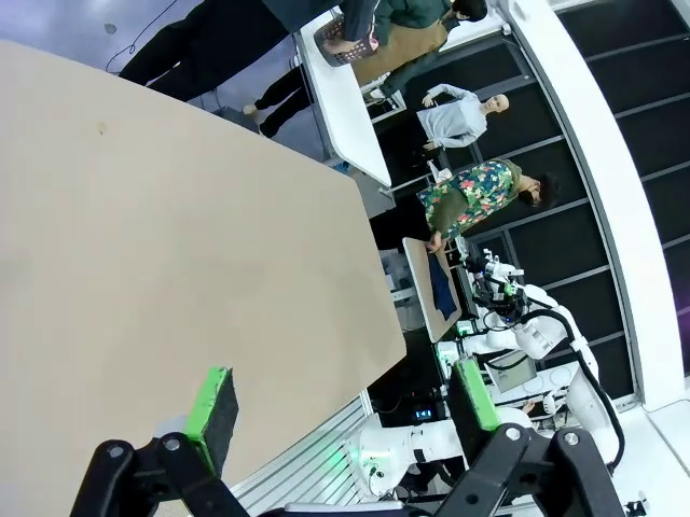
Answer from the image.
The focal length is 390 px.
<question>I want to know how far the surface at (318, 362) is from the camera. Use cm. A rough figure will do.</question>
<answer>about 74cm</answer>
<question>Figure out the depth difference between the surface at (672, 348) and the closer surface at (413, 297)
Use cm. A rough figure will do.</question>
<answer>about 136cm</answer>
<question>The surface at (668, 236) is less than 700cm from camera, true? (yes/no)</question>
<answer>yes</answer>
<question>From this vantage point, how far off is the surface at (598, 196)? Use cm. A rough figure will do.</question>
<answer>about 397cm</answer>
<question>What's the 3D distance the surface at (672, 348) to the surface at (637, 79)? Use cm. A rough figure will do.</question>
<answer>about 341cm</answer>
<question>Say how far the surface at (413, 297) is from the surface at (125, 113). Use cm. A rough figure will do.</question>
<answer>about 185cm</answer>
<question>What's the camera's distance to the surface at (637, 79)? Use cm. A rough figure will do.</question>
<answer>about 356cm</answer>
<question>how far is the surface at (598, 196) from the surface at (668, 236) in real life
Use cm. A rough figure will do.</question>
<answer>about 107cm</answer>
